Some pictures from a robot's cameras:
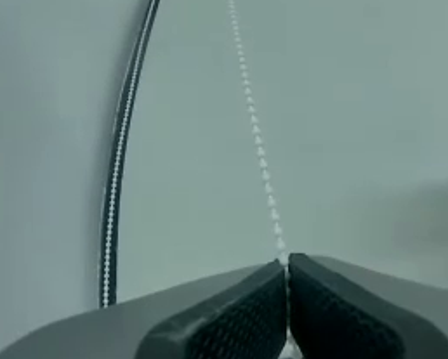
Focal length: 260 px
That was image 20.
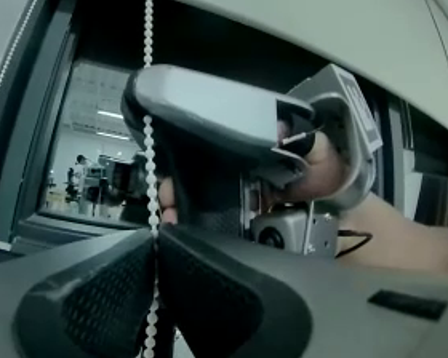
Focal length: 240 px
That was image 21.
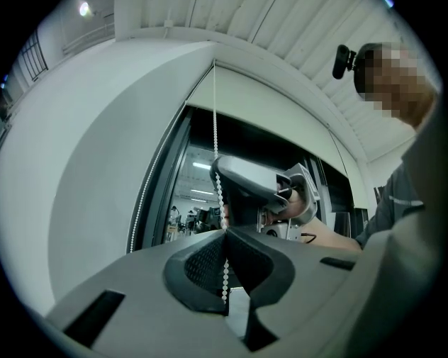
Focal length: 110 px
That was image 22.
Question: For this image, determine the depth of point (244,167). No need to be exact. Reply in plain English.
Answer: That's 0.12 m.

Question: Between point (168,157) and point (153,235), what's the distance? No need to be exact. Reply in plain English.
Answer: Somewhere around 0.28 m.

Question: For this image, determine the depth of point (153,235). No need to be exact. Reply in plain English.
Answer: The depth is 0.27 m.

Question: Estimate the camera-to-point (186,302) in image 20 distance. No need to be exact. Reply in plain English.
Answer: The camera is 0.08 m from point (186,302) in image 20.

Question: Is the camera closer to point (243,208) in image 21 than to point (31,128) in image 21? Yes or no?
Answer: Yes.

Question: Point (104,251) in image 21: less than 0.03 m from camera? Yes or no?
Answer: No.

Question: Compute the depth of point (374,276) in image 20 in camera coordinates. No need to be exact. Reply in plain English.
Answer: 0.08 m or so.

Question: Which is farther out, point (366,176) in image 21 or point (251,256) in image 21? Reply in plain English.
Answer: Point (366,176) in image 21 is the farther one.

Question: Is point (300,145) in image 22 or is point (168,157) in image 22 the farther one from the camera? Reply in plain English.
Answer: Point (300,145) in image 22 is the more distant one.

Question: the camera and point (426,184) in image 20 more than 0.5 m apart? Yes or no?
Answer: No.

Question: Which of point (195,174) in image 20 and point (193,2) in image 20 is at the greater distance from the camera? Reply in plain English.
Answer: My answer is point (193,2) in image 20.

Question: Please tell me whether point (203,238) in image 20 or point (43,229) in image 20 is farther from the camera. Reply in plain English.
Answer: point (203,238) in image 20

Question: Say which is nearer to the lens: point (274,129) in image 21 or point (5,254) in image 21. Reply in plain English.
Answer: Pretty sure it's point (274,129) in image 21.

